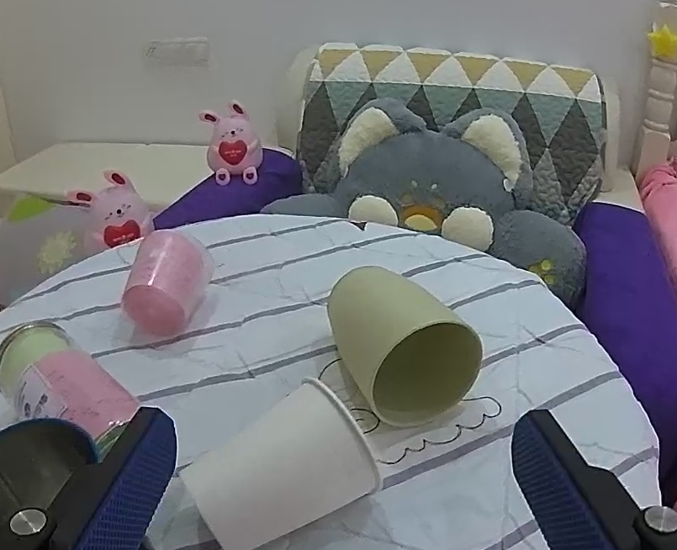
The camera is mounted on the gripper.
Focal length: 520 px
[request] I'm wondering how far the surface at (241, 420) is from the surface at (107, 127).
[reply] 157.0 cm
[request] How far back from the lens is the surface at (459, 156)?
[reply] 91.5 cm
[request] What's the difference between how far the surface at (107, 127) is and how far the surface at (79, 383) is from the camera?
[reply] 132.1 cm
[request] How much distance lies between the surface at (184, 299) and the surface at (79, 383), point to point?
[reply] 13.1 cm
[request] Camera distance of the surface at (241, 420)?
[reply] 32.2 cm
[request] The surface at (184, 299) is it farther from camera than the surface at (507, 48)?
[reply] No
